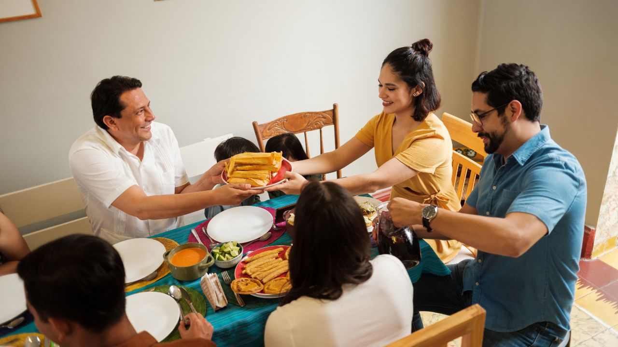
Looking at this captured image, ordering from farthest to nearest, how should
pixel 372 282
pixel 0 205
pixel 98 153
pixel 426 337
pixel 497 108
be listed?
1. pixel 0 205
2. pixel 98 153
3. pixel 497 108
4. pixel 372 282
5. pixel 426 337

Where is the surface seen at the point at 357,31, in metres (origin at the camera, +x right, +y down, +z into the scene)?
(0.39, -1.15, 3.26)

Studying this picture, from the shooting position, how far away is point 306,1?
302 cm

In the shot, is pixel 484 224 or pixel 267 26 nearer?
pixel 484 224

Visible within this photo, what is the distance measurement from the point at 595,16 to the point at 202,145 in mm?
2735

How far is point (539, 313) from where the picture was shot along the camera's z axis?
146 cm

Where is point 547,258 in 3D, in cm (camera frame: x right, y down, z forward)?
(84, 30, 141)

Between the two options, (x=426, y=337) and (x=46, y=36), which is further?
(x=46, y=36)

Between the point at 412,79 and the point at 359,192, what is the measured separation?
0.61 metres

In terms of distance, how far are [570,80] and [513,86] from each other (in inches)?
68.2

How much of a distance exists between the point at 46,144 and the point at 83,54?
2.10 ft

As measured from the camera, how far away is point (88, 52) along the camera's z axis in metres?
2.55

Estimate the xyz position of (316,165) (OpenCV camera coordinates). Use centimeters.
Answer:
(4, -5, 235)

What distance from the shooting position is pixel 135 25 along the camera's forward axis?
2.61 meters

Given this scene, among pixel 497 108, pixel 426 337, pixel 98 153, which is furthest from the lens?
pixel 98 153

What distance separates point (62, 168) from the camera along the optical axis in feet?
8.91

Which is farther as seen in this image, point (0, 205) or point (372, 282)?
point (0, 205)

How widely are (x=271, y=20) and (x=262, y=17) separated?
0.07 metres

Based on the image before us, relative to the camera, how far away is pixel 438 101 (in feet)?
6.78

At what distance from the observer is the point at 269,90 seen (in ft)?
10.3

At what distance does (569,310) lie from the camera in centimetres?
145

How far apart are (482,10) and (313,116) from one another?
1928 mm

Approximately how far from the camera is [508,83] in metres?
1.45
